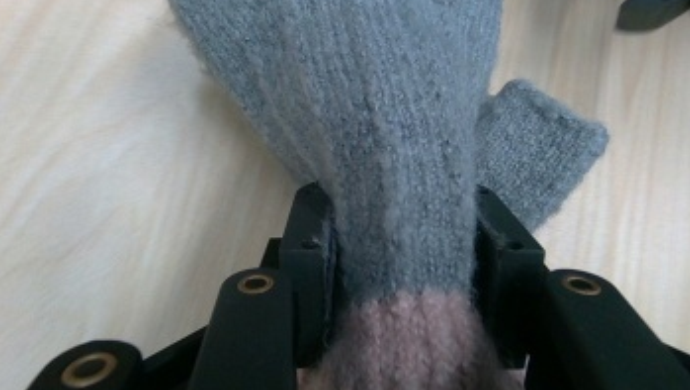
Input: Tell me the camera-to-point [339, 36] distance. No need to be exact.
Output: The depth is 9 cm.
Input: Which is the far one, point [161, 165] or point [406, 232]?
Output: Farther: point [161, 165]
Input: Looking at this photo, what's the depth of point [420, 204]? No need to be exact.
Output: It's 8 cm away.
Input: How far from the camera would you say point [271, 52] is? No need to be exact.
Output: The camera is 10 cm from point [271, 52].
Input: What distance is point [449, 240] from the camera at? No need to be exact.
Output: Approximately 8 cm.
